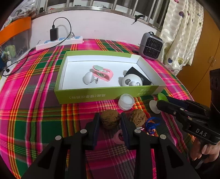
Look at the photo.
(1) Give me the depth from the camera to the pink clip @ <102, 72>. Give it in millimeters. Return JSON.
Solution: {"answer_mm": 179}
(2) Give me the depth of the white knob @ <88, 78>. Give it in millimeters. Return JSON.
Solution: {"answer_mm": 160}
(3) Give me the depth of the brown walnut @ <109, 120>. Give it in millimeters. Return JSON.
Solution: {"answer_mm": 107}
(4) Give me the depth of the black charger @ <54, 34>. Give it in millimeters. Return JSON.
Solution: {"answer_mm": 265}
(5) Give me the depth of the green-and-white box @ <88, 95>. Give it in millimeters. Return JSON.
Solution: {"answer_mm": 131}
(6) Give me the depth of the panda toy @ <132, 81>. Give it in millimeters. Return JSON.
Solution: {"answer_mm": 170}
